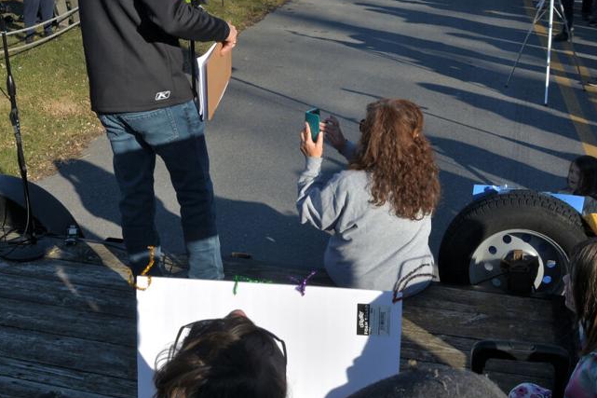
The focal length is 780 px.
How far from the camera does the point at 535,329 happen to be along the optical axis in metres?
3.70

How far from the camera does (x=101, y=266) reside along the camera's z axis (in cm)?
426

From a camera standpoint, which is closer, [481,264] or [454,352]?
[454,352]

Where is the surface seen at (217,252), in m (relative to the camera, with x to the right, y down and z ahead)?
(-0.39, 0.25, 3.76)

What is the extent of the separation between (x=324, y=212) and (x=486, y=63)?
7.71m

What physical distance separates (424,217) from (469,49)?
8368mm

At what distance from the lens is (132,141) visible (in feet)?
12.0

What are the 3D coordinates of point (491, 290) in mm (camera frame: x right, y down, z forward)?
(967, 453, 4043)

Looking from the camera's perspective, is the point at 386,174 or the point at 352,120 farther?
the point at 352,120

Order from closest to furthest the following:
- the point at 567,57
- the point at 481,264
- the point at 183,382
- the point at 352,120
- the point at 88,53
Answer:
the point at 183,382 → the point at 88,53 → the point at 481,264 → the point at 352,120 → the point at 567,57

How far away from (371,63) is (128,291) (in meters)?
7.39

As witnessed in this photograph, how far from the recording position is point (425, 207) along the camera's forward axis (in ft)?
11.6

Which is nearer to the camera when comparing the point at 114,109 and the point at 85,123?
the point at 114,109

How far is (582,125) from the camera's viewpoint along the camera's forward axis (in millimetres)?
8073

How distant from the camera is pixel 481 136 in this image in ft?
25.5

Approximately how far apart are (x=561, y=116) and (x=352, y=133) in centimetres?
229

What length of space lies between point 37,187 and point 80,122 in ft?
13.2

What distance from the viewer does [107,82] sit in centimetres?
345

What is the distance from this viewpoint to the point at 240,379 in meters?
1.41

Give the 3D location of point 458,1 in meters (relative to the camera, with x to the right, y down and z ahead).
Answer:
(3.22, -4.00, 15.71)

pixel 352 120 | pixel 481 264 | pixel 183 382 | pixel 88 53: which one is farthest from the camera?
pixel 352 120

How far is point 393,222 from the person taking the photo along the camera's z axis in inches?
140

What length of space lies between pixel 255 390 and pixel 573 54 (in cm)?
1088
